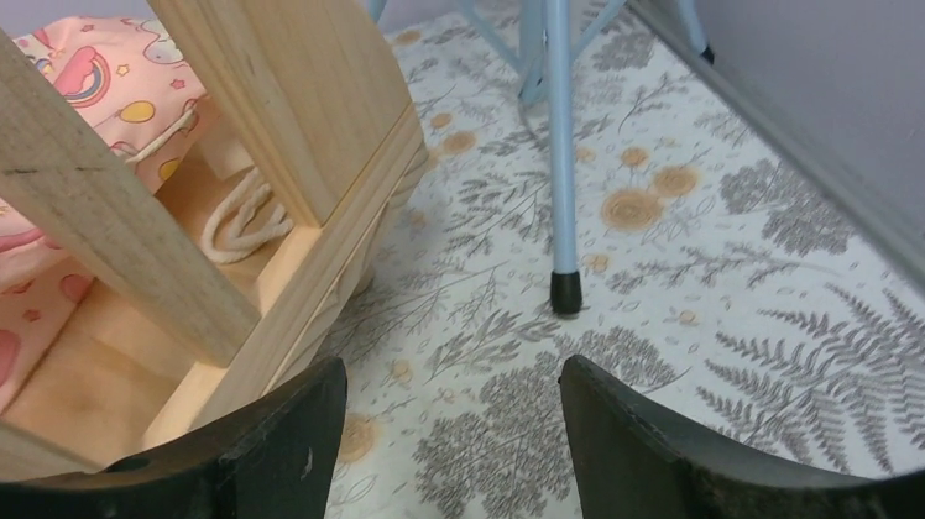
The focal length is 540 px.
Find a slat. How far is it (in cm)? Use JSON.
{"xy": [4, 122], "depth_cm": 12.4}
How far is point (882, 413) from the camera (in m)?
0.262
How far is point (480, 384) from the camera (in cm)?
31.5
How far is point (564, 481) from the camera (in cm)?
27.4
